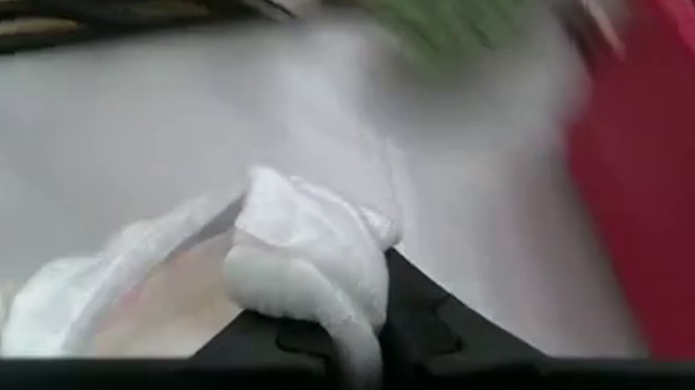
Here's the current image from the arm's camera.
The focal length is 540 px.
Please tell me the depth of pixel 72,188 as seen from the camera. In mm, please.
496 millimeters
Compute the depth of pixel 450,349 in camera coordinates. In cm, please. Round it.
6 centimeters
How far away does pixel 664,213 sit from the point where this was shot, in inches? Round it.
15 inches
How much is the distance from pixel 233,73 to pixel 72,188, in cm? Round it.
20 centimeters
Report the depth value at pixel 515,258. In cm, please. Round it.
49 centimeters
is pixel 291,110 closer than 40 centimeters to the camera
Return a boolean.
False
